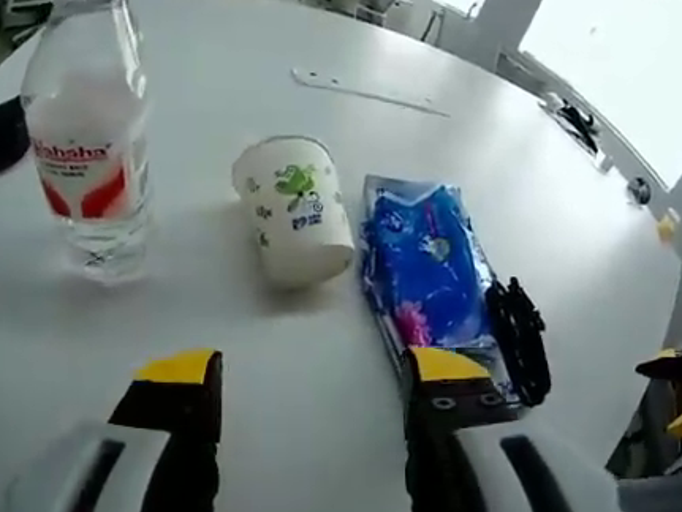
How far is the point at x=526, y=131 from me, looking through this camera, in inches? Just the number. 29.1
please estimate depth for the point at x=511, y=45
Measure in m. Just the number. 2.304
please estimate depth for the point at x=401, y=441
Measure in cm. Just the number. 17.8
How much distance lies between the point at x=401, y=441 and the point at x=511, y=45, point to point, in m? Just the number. 3.296
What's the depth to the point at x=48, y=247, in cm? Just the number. 15.3
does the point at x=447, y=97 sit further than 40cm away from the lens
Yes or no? Yes.
